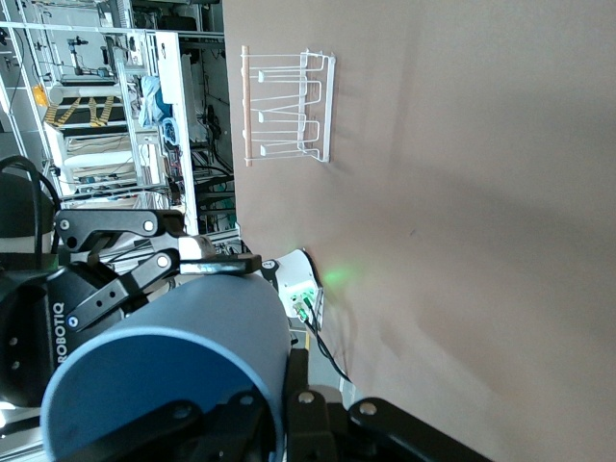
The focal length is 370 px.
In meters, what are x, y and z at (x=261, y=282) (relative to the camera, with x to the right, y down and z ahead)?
(-0.023, 0.024, 0.177)

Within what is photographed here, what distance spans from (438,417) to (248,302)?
0.71m

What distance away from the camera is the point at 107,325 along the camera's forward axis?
217mm

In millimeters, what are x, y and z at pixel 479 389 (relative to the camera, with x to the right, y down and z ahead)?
(280, 259, 611)

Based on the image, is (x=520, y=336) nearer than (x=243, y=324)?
No

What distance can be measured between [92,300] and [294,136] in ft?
2.90

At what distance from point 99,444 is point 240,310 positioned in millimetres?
59

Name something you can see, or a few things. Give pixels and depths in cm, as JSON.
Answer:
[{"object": "cup", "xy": [173, 366], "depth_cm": 18.0}]

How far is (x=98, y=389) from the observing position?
0.14 metres

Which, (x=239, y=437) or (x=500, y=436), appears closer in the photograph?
(x=239, y=437)

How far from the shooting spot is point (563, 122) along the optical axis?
423 millimetres

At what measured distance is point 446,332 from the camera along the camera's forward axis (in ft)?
2.16

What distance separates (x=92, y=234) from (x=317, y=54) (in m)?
0.76

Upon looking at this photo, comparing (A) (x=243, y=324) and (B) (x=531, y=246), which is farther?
(B) (x=531, y=246)

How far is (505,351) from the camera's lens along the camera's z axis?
0.55 metres

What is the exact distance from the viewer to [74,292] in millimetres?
217

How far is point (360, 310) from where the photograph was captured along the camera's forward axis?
0.91 m

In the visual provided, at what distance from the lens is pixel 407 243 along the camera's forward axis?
706mm
